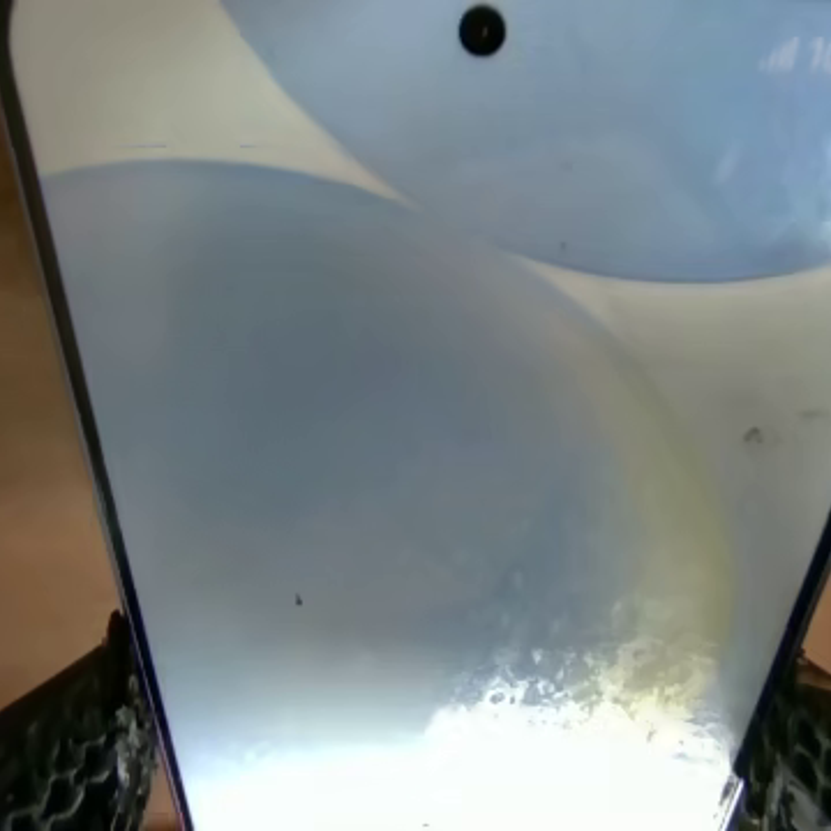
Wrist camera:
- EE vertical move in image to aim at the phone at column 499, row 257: up
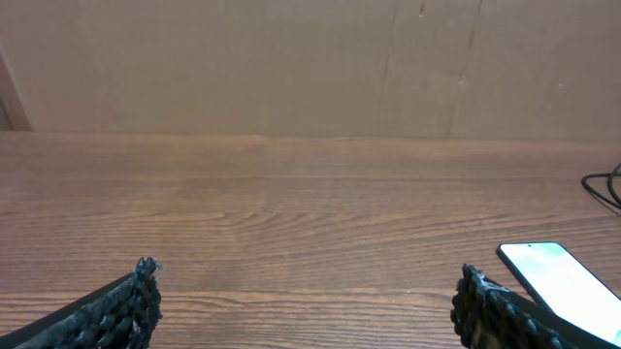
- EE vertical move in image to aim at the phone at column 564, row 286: down
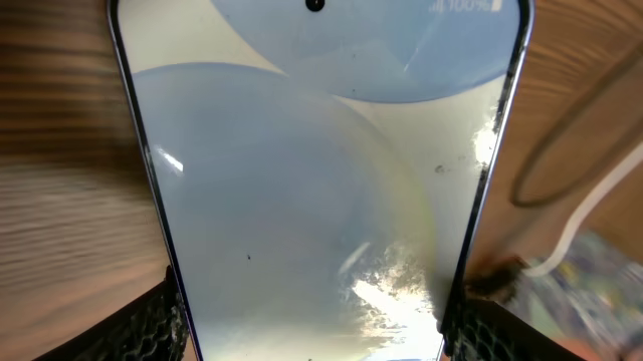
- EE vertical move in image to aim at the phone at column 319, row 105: up
